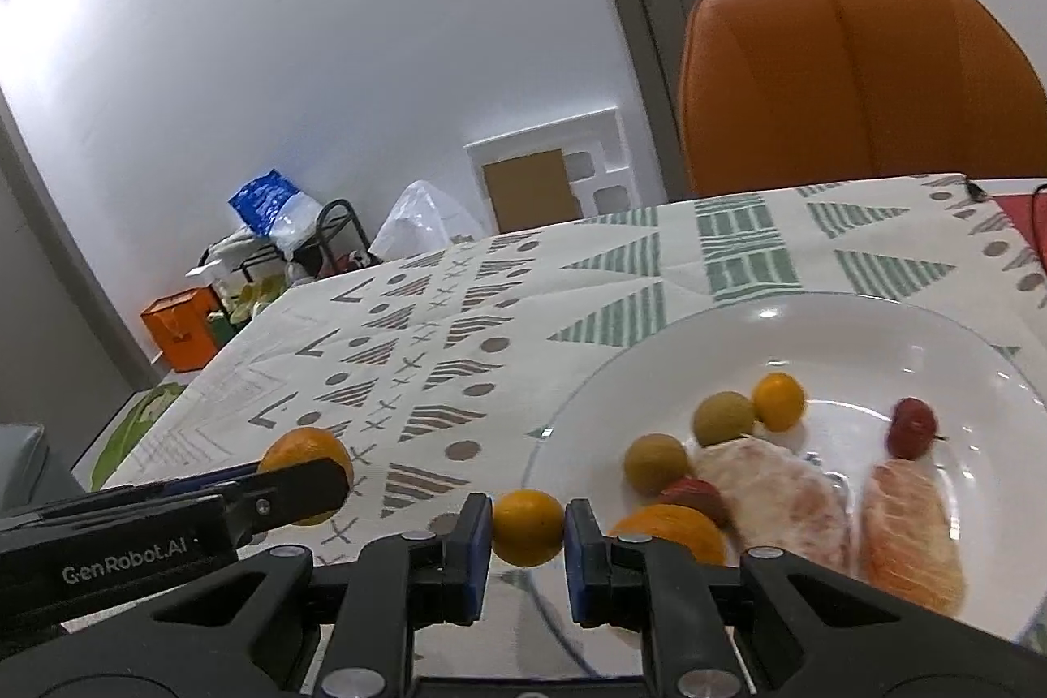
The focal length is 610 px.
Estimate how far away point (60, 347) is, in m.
2.10
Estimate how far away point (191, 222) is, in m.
2.09
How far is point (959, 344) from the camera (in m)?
0.21
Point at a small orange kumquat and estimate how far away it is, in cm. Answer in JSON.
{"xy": [528, 527], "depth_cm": 12.9}
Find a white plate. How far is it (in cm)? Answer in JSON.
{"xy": [1035, 430], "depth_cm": 16.3}
